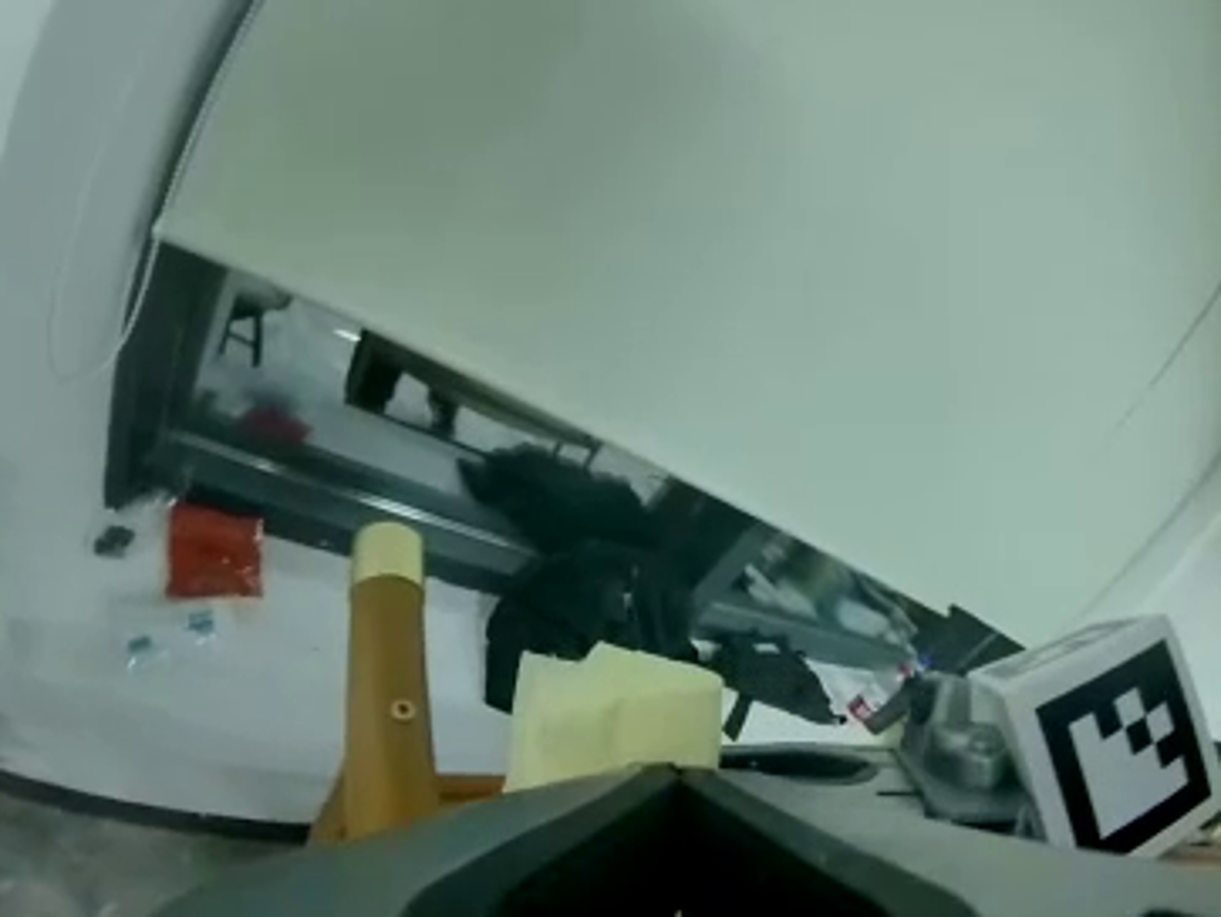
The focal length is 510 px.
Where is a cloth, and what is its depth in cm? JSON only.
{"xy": [612, 706], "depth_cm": 17.7}
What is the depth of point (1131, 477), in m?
1.392
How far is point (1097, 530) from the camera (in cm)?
154.1
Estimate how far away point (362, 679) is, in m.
0.146
